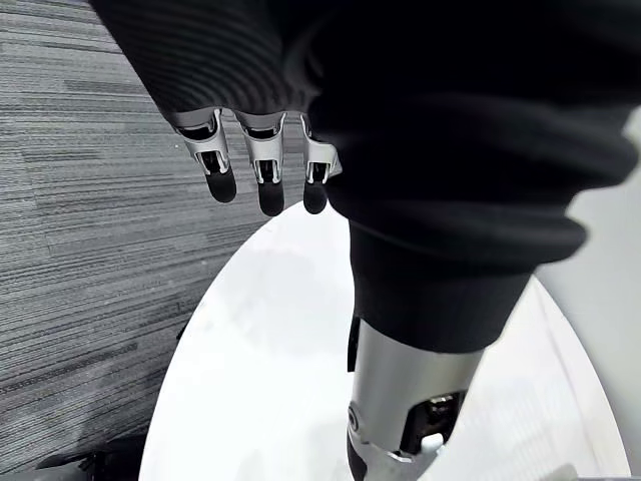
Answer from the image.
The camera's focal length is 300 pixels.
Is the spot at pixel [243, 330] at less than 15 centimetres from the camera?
No.
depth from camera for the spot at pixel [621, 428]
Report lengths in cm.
About 51.0 centimetres.
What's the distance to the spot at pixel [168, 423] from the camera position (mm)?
About 239 millimetres.
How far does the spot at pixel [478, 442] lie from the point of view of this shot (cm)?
About 37.9 centimetres.
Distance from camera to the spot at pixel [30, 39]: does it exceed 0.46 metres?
Yes.
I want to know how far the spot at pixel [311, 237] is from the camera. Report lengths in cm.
About 37.7 centimetres.
